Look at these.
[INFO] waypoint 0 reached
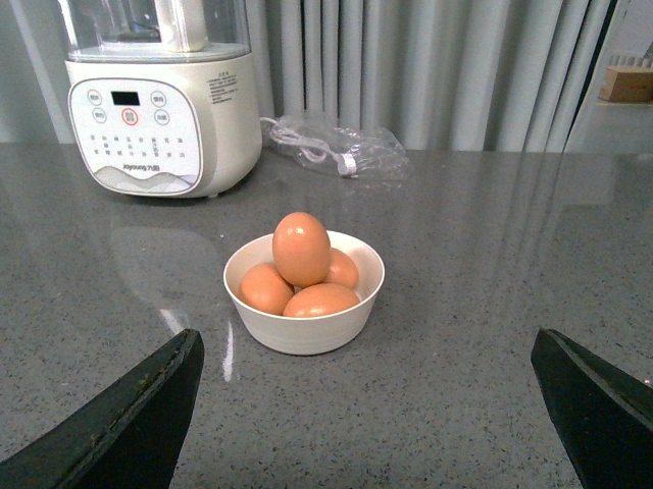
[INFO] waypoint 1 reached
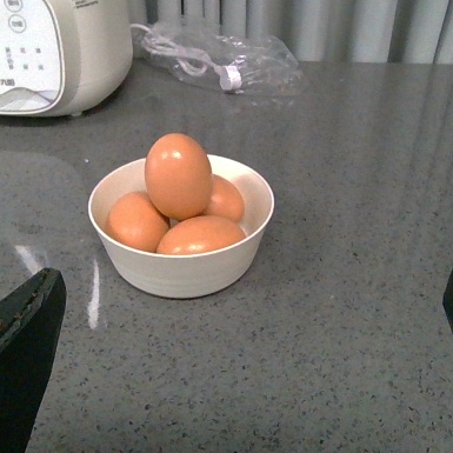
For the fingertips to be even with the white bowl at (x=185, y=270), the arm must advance 126 mm.
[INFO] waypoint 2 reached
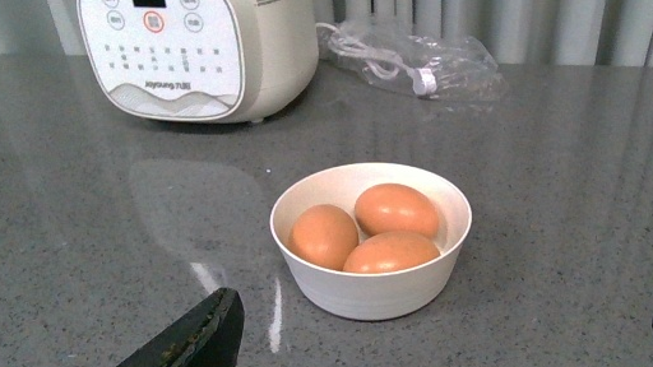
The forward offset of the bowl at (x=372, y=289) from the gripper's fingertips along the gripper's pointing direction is 124 mm.
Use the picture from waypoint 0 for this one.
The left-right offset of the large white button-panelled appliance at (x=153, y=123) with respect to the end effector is 198 mm left.
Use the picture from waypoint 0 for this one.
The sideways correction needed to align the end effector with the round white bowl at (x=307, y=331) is 21 mm left.
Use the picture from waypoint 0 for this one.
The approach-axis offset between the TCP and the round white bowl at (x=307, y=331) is 127 mm.
